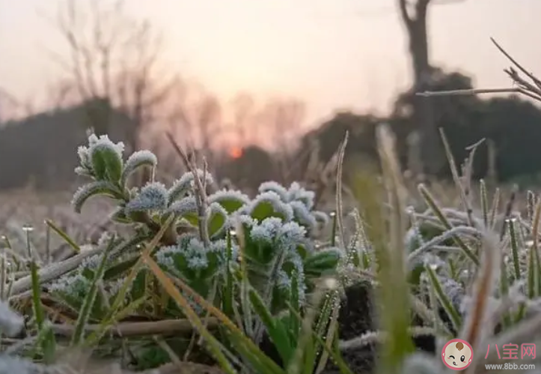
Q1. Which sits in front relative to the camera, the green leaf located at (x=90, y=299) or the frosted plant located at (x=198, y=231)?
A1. green leaf

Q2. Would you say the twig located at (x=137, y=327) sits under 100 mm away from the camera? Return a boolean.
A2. False

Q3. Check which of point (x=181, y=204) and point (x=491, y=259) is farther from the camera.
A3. point (x=181, y=204)

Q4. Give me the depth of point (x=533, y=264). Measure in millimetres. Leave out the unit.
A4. 320

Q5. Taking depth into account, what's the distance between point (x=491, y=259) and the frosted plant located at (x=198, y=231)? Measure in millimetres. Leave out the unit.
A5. 148

